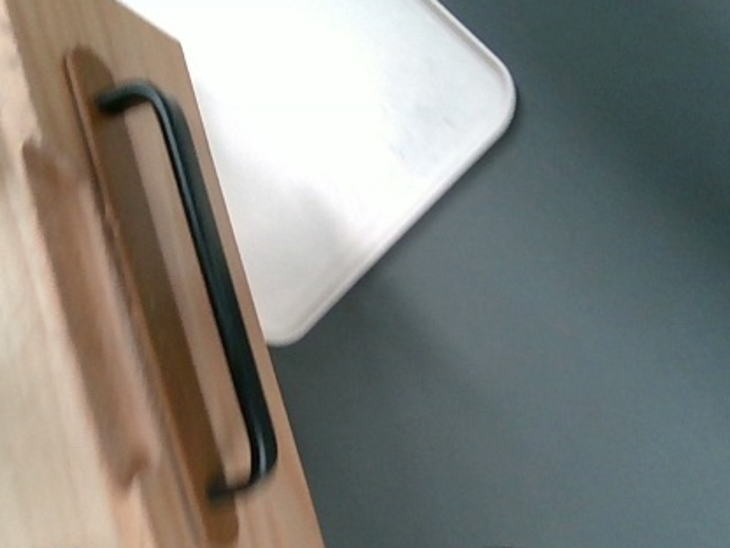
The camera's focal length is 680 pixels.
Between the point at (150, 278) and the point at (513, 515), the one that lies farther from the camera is the point at (513, 515).
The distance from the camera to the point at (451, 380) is 50.1 centimeters.
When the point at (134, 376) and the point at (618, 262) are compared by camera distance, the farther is the point at (618, 262).
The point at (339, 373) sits 52.1 centimeters from the camera.
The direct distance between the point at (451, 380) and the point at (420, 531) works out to 12.1 centimeters.
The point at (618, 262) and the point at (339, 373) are 21.5 centimeters apart.
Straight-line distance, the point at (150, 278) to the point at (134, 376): 4.1 centimeters.
